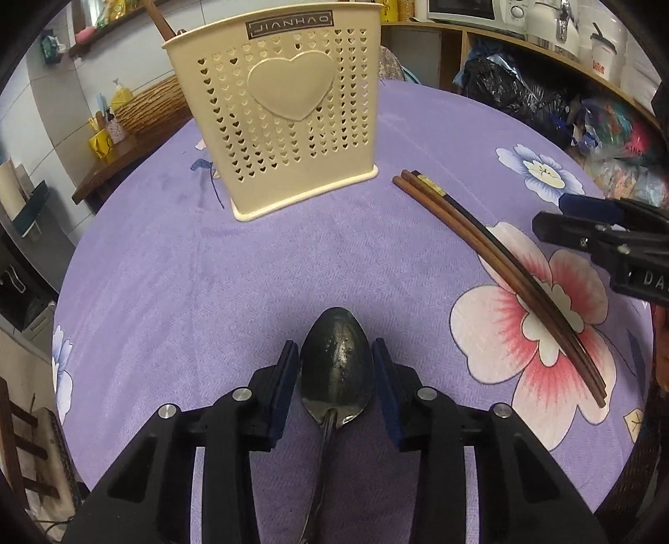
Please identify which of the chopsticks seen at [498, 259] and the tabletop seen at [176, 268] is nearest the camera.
The chopsticks.

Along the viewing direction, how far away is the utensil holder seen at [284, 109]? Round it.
About 0.14 metres.

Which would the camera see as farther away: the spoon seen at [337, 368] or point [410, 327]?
Point [410, 327].

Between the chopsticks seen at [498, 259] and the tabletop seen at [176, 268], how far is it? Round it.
About 0.24 metres.

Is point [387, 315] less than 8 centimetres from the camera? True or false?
False.

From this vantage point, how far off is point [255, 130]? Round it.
About 0.14 metres.

